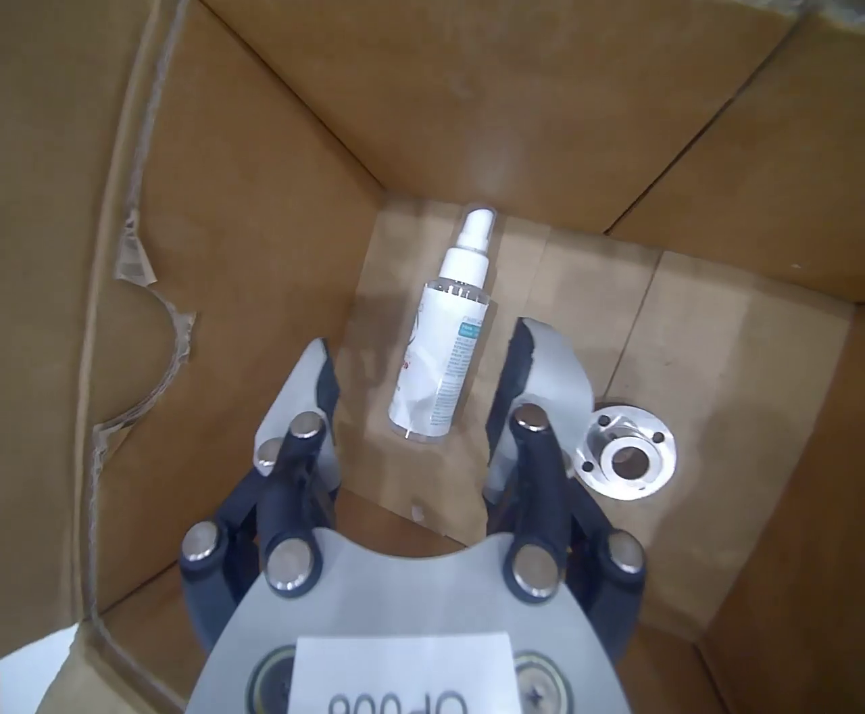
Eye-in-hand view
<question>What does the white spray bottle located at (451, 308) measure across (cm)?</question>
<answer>Approx. 3.8cm</answer>
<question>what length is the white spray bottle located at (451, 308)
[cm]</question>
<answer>Approx. 13.9cm</answer>
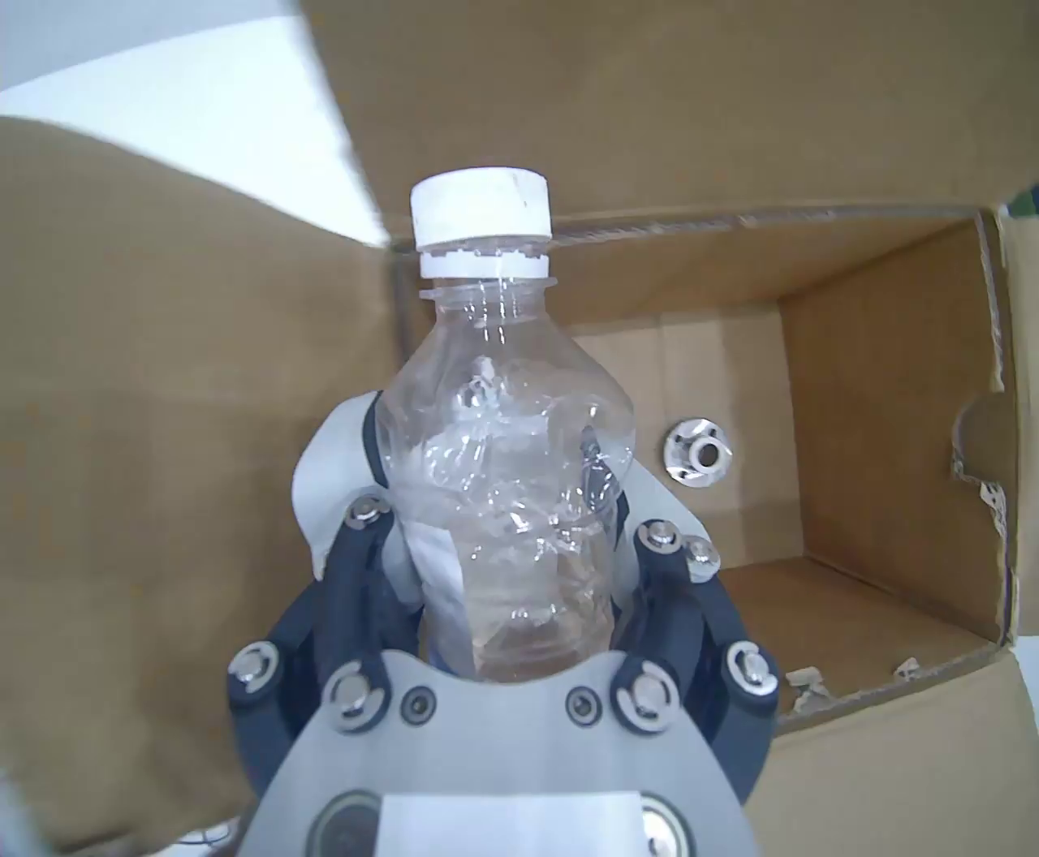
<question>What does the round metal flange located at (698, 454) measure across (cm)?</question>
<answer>Approx. 5.4cm</answer>
